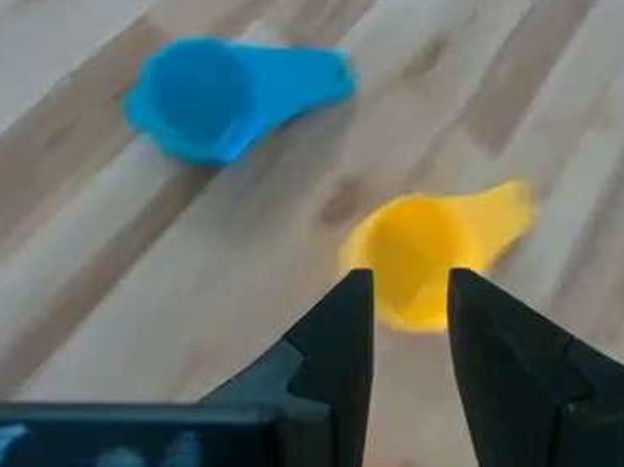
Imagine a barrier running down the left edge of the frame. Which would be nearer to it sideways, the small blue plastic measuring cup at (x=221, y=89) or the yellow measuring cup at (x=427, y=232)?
the small blue plastic measuring cup
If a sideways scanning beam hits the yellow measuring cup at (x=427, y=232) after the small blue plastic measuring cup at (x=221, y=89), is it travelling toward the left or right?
right
